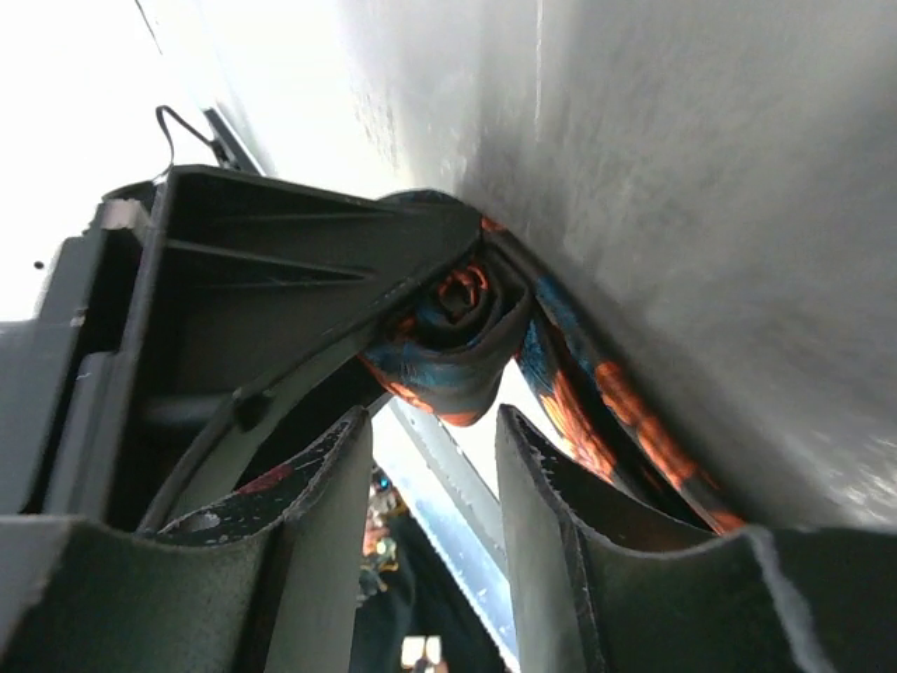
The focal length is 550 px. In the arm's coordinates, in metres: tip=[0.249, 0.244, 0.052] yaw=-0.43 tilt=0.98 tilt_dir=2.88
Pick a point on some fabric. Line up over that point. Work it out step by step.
Fabric: at (496, 309)
Where the gripper would land: (441, 411)
Offset right in the image: about -0.009 m (as if seen from straight overhead; perspective puts the point's pixel right of the landing spot)
Offset up in the image: about 0.019 m
Image right, in the arm's axes = (cos(yaw), sin(yaw)) = (cos(-0.43), sin(-0.43)) = (0.909, -0.417)
Image up, in the arm's axes = (-sin(yaw), cos(yaw)) = (0.417, 0.909)
Move = offset right * image right + offset up * image up = -0.009 * (0.909, -0.417) + 0.019 * (0.417, 0.909) = (0.000, 0.021) m
Goal = tip + move = (0.249, 0.244) + (0.000, 0.021) = (0.249, 0.265) m
Length of the move = sqrt(0.000^2 + 0.021^2) = 0.021 m
Lined up already (within 0.02 m)? 0.021 >= 0.02, so no
